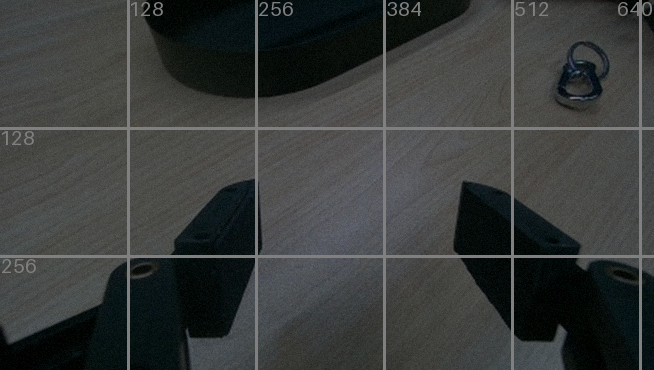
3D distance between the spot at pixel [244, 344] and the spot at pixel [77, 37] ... 11 inches
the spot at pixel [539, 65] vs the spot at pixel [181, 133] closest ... the spot at pixel [181, 133]
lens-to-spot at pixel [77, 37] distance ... 10 inches
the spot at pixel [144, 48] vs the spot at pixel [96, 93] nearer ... the spot at pixel [96, 93]
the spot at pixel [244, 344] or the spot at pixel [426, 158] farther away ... the spot at pixel [426, 158]
